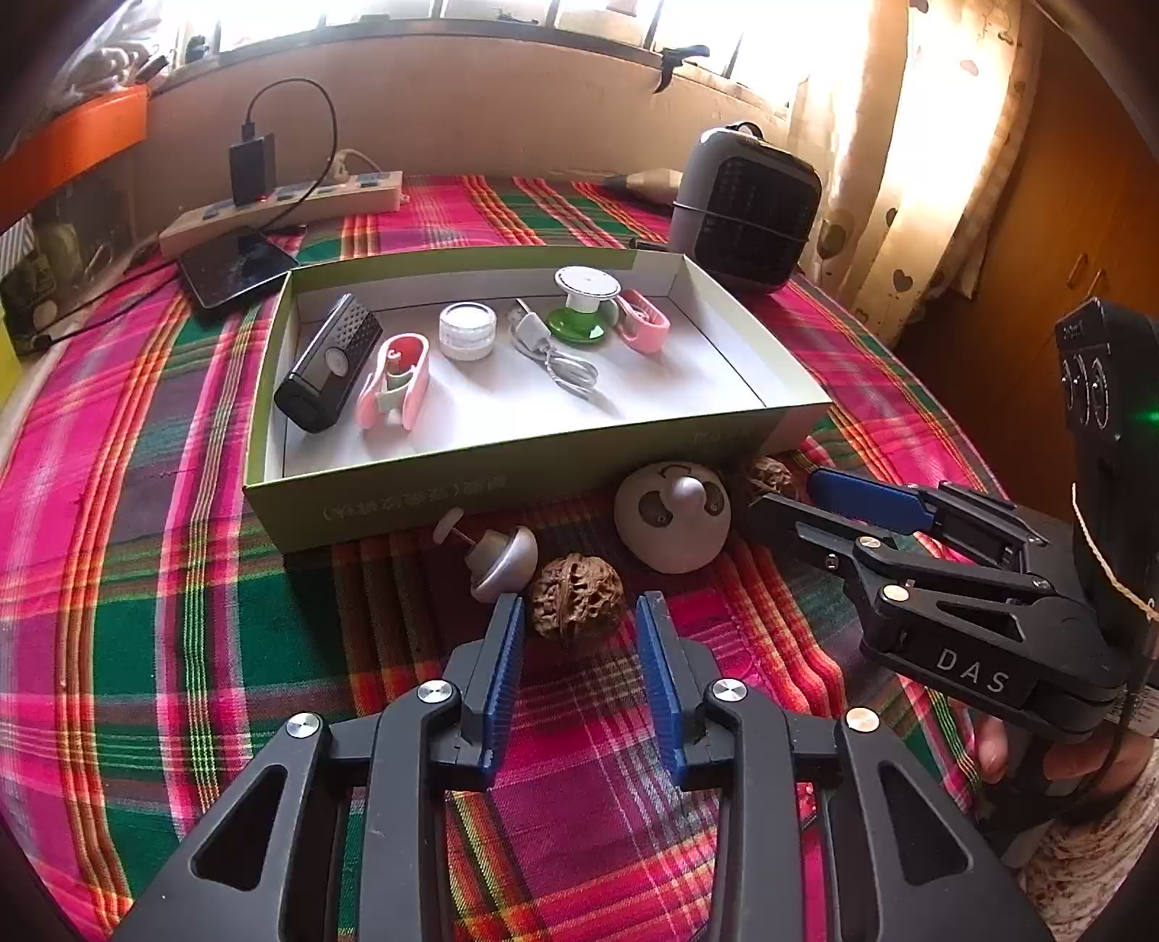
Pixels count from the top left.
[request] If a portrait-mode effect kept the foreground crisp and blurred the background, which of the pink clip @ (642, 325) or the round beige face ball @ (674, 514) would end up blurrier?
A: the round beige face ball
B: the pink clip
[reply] B
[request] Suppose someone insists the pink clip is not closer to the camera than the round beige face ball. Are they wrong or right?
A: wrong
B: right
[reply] B
